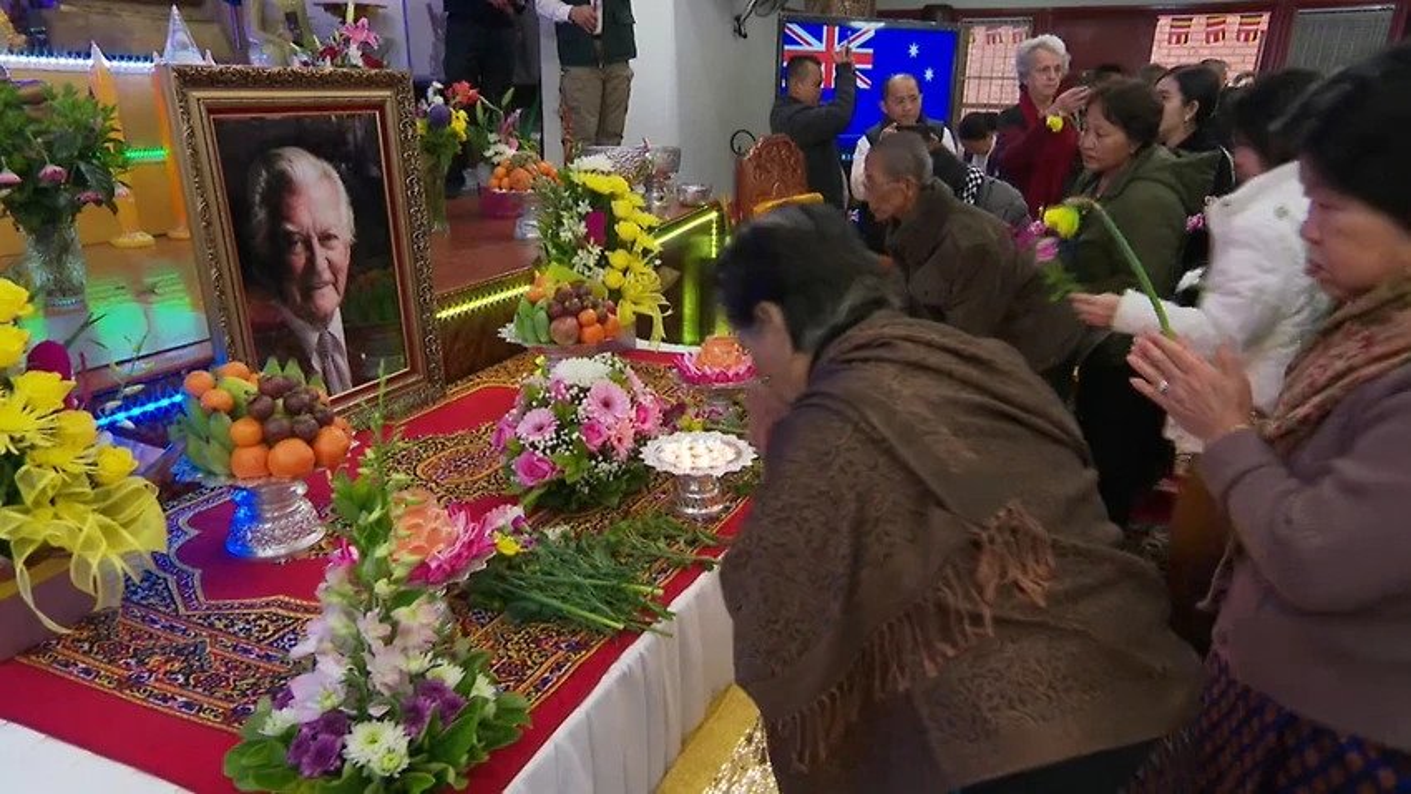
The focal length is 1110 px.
How far away from the viewer does the framed portrait of elderly man @ (311, 223) sit?
=> 2.18 m
Would point (239, 261) be more than 5 m from the camera in this shot? Return a boolean.
=> False
What's the z-distance of the pink flower arrangement @ (578, 434) from the camera?
=> 1.99 m
